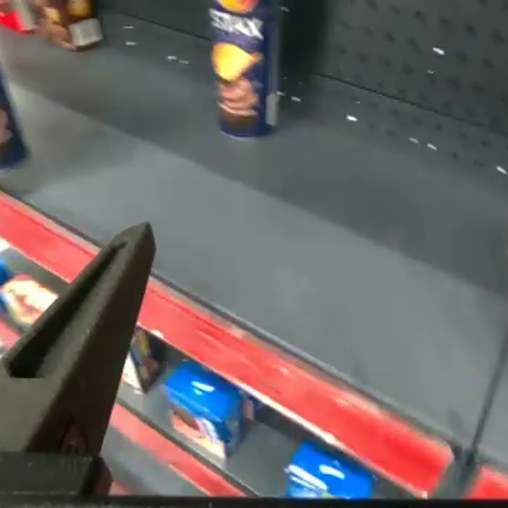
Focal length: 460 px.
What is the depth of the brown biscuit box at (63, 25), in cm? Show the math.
True size ≈ 8.0 cm
Opposite edges: (38, 25), (99, 25)
Apparent size = 99 - 38 = 61 px
Depth = focal length · true size / apparent size = 460 · 8.0 / 61 = 60.3 cm
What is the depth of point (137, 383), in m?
0.678
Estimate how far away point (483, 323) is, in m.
0.352
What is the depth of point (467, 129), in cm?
49.0
